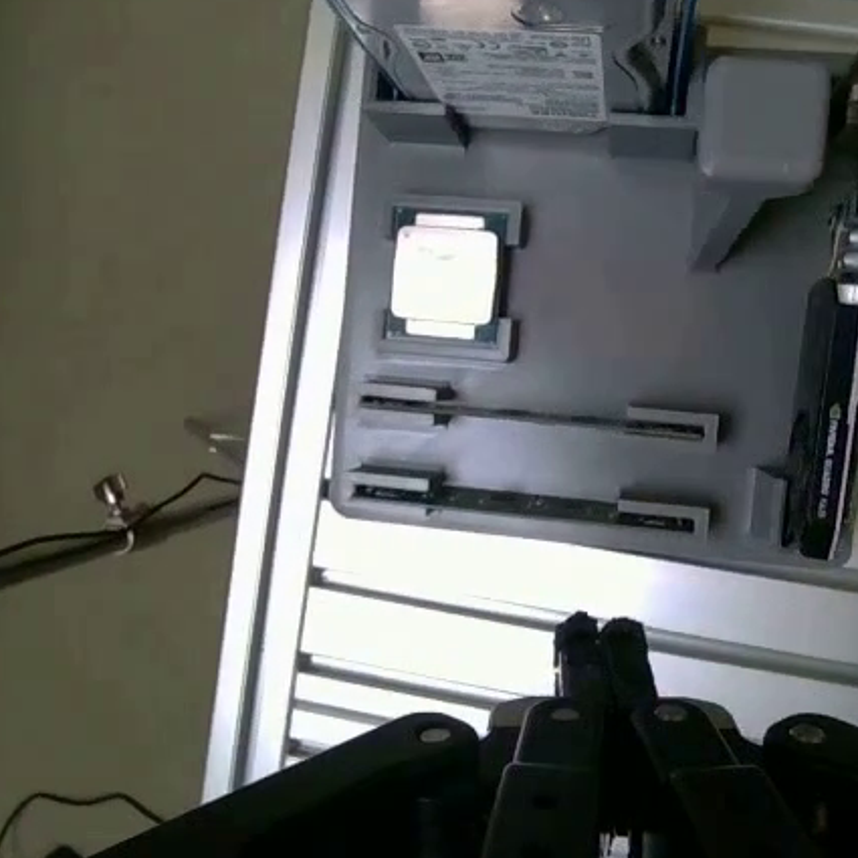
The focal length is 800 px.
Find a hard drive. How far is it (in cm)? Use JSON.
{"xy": [501, 69], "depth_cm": 25.7}
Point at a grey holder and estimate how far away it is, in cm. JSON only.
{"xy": [580, 324], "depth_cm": 32.4}
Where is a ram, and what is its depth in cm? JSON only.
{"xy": [521, 505], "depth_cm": 32.7}
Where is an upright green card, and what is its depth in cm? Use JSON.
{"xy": [832, 412], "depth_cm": 24.7}
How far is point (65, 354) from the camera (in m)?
1.282
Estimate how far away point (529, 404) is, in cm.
32.8
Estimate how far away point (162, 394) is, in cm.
126.1
